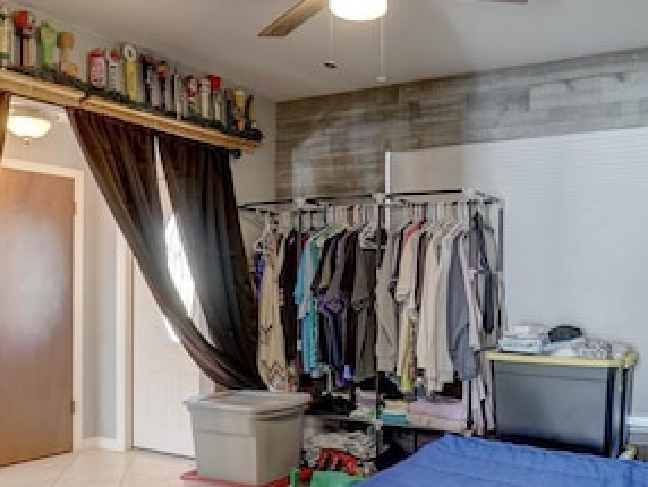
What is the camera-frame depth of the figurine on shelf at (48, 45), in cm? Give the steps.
Edges: (45, 21), (48, 69)
Physical span across the view ≈ 21.8 cm
Span in pixels = sqrt((48 - 45)^2 + (69 - 21)^2) = 48 px
Focal length ≈ 640 px
Depth = focal length * physical span / span in pixels = 640 * 21.8 / 48 = 290.7 cm
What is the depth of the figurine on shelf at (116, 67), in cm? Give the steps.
Edges: (116, 45), (117, 93)
Physical span across the view ≈ 23.9 cm
Span in pixels = sqrt((117 - 116)^2 + (93 - 45)^2) = 48 px
Depth = focal length * physical span / span in pixels = 640 * 23.9 / 48 = 318.7 cm
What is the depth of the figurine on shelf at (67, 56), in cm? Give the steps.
Edges: (66, 30), (69, 75)
Physical span across the view ≈ 20.9 cm
Span in pixels = sqrt((69 - 66)^2 + (75 - 30)^2) = 45 px
Depth = focal length * physical span / span in pixels = 640 * 20.9 / 45 = 297.2 cm
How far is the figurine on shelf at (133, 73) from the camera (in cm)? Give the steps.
Edges: (130, 44), (133, 103)
Physical span across the view ≈ 29.9 cm
Span in pixels = sqrt((133 - 130)^2 + (103 - 44)^2) = 59 px
Depth = focal length * physical span / span in pixels = 640 * 29.9 / 59 = 324.3 cm
